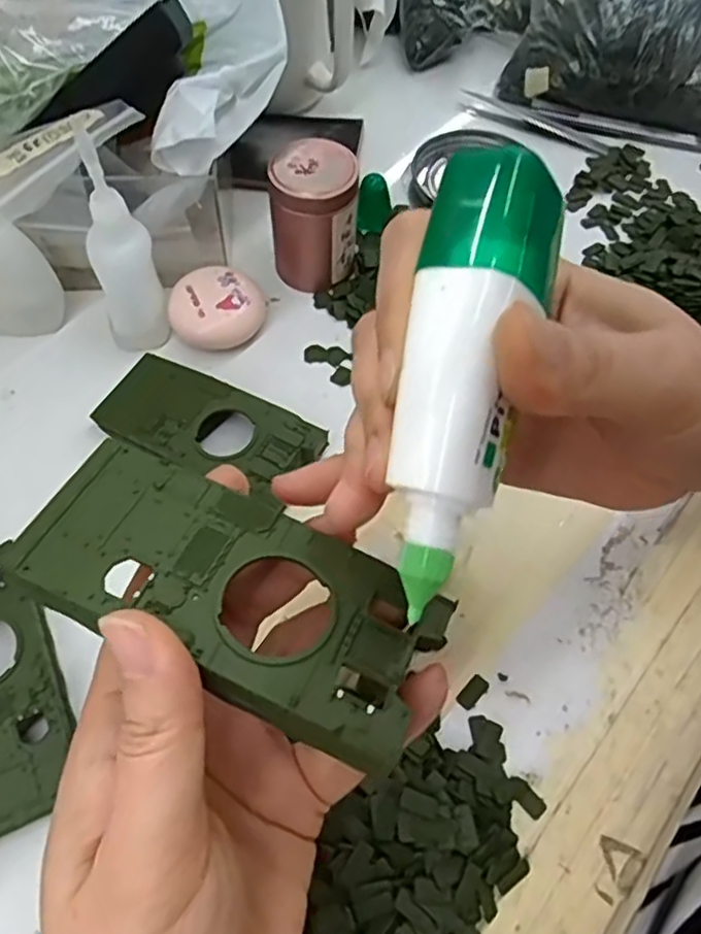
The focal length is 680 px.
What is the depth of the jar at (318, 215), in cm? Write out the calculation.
Endpoints: (313, 138), (313, 294)
Actual size ≈ 8.3 cm
Size in the image = 294 − 138 = 156 px
Distance from the camera = focal length × actual size ÷ size in the image = 680 × 8.3 ÷ 156 = 36.2 cm
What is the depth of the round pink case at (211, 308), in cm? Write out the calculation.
Endpoints: (168, 308), (267, 308)
Actual size ≈ 5.2 cm
Size in the image = 267 − 168 = 99 px
Distance from the camera = focal length × actual size ÷ size in the image = 680 × 5.2 ÷ 99 = 35.7 cm
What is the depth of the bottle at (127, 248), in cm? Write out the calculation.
Endpoints: (79, 117), (135, 352)
Actual size ≈ 11.2 cm
Size in the image = √((135 − 79)² + (352 − 117)²) = 242 px
Distance from the camera = focal length × actual size ÷ size in the image = 680 × 11.2 ÷ 242 = 31.5 cm
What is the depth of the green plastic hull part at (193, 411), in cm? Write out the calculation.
Endpoints: (123, 378), (314, 461)
Actual size ≈ 9.7 cm
Size in the image = √((314 − 123)² + (461 − 378)²) = 208 px
Distance from the camera = focal length × actual size ÷ size in the image = 680 × 9.7 ÷ 208 = 31.7 cm
